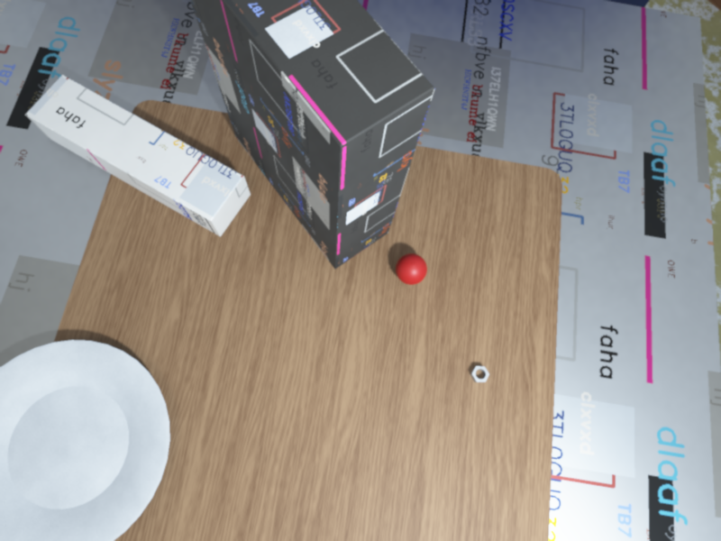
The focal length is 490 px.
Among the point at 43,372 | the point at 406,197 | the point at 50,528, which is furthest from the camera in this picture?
the point at 406,197

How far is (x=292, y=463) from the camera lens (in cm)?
38.9

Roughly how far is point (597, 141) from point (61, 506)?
0.567 m

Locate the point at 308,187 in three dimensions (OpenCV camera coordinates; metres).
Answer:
(-0.036, -0.057, 0.342)

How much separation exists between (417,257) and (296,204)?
0.111 m

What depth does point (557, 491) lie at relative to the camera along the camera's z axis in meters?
0.396

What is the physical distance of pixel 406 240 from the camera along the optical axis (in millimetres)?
449

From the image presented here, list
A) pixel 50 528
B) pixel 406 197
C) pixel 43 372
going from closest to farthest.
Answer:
pixel 50 528
pixel 43 372
pixel 406 197

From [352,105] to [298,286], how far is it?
0.215 metres

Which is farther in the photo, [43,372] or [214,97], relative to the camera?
[214,97]

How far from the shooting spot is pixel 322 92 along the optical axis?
0.807 feet

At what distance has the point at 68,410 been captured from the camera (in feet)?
1.268

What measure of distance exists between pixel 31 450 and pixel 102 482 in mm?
60

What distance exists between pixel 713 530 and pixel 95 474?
0.489m

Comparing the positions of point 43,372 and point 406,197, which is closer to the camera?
point 43,372

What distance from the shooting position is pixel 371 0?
0.526 metres

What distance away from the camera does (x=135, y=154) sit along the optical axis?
1.363 ft

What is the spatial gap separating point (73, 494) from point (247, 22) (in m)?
0.355

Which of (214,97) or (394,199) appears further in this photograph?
(214,97)

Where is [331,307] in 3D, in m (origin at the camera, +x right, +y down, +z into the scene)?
(-0.025, 0.032, 0.427)

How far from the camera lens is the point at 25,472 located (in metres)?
0.372

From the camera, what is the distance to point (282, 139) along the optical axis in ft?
1.063

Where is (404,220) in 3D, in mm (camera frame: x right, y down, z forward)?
(40, -46, 455)
